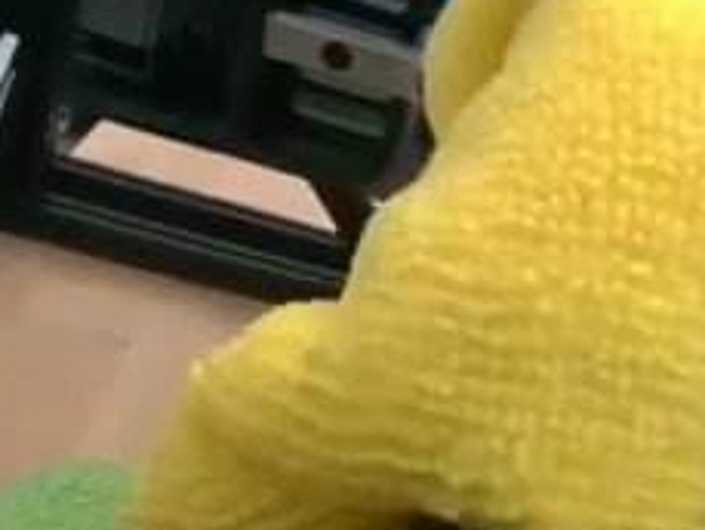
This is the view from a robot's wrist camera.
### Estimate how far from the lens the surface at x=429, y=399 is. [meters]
about 0.077 meters

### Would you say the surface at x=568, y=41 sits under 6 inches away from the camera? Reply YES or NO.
YES

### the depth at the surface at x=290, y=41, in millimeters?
about 194 millimeters

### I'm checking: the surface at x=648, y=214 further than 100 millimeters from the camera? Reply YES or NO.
NO

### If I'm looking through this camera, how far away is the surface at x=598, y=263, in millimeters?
about 76 millimeters

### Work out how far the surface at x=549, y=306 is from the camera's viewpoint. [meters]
about 0.076 meters

